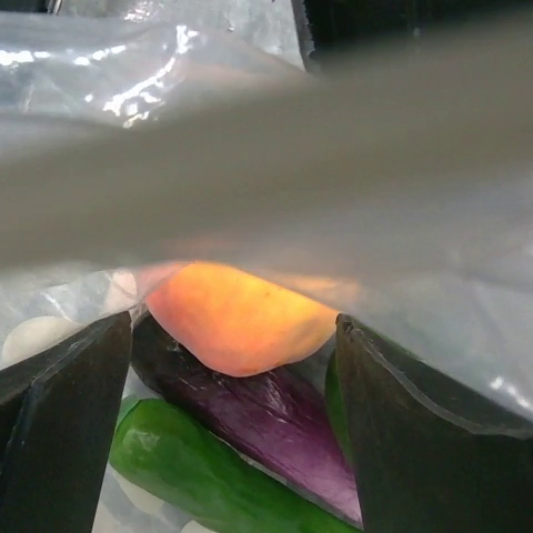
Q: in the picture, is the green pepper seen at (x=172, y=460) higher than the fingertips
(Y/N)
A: N
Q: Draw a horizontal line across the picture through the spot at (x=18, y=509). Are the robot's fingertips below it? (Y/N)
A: N
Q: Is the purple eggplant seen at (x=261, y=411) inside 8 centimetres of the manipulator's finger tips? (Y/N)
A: Y
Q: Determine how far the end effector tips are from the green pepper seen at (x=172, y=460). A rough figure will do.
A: 0.06 metres
